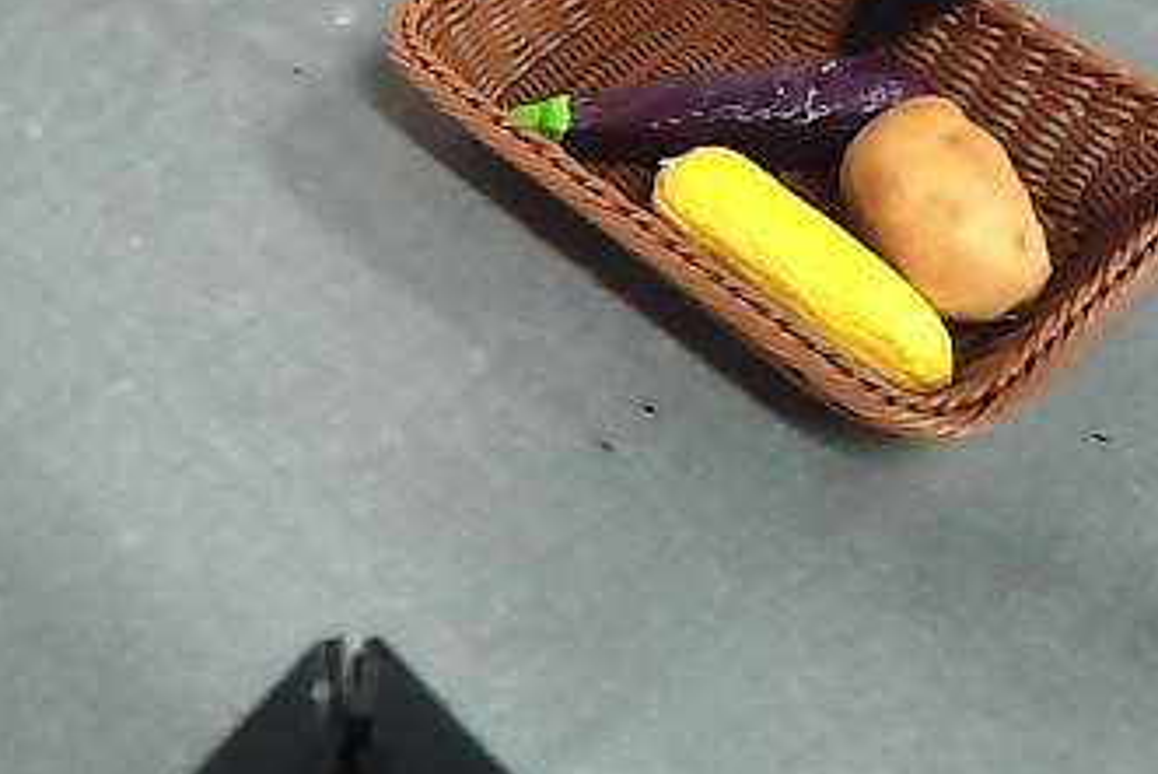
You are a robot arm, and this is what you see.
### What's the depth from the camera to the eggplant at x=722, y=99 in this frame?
That's 65.1 cm.

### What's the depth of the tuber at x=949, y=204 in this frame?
That's 59.2 cm.

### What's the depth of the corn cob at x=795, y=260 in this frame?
That's 58.7 cm.

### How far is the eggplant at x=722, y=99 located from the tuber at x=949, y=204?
I get 10.4 cm.

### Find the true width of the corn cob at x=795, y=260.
Around 3.8 cm, I'd say.

